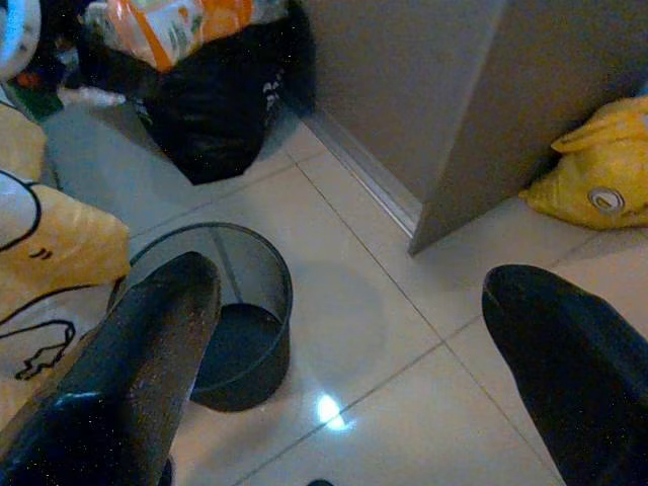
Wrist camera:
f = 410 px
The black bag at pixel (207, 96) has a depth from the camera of 34.9 inches.
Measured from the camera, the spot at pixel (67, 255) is 19.0 inches away.
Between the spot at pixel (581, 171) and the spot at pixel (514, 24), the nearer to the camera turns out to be the spot at pixel (514, 24).
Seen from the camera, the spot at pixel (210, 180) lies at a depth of 39.8 inches.
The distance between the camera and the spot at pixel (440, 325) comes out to 32.6 inches.
